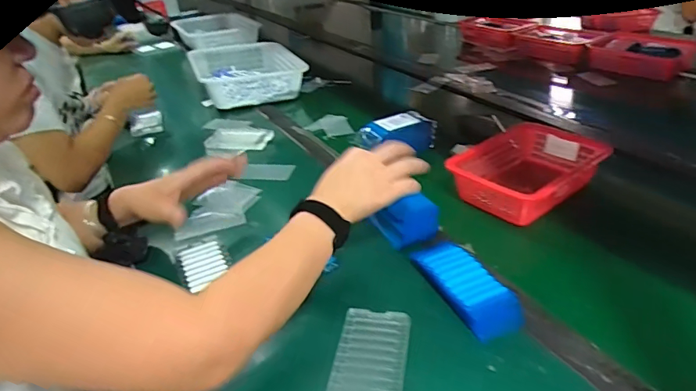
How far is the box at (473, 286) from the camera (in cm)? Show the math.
Edges: (435, 245), (510, 333)
True span ≈ 13.1 cm
Apparent span = √((510 − 435)² + (333 − 245)²) = 116 px
Focal length ≈ 460 px
Distance = focal length × true span ÷ apparent span = 460 × 13.1 ÷ 116 = 51.9 cm
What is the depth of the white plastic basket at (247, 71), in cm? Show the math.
Edges: (196, 79), (308, 65)
True span ≈ 31.0 cm
Apparent span = √((308 − 196)² + (79 − 65)²) = 113 px
Distance = focal length × true span ÷ apparent span = 460 × 31.0 ÷ 113 = 126.2 cm
